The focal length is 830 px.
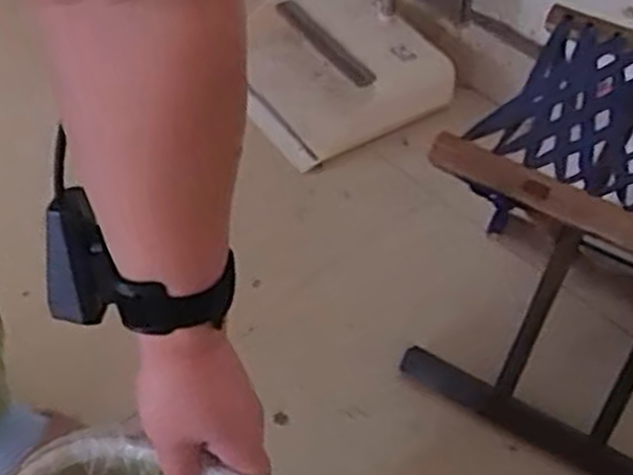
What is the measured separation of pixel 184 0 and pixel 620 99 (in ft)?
1.583

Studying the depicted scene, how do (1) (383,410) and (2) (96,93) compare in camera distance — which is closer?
(2) (96,93)

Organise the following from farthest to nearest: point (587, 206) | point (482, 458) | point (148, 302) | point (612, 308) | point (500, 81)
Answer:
point (500, 81) → point (612, 308) → point (482, 458) → point (587, 206) → point (148, 302)

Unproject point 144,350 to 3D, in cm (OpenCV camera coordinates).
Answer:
(-9.5, 6.3, 45.9)

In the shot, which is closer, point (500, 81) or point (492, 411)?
point (492, 411)

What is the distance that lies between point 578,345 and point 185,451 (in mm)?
599

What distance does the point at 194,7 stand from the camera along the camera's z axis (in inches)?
12.80

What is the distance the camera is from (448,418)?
0.836 meters

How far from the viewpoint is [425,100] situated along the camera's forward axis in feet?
3.608

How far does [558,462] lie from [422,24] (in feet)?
2.270

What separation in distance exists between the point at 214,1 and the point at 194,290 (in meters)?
0.153

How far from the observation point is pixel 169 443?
47.3cm

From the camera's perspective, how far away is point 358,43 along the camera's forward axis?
1.141 meters

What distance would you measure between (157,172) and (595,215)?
0.354 metres

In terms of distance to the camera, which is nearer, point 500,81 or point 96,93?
point 96,93

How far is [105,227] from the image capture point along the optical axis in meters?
0.419

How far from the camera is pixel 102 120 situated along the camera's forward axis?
0.358m

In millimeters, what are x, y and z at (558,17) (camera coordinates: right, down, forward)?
(218, -196, 757)

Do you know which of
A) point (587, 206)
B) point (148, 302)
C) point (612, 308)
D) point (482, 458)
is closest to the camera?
point (148, 302)

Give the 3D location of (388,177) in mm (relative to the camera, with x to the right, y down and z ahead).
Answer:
(93, -76, 1071)

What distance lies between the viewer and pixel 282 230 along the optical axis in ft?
3.332

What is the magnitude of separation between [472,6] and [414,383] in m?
0.504

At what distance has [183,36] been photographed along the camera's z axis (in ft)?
1.089
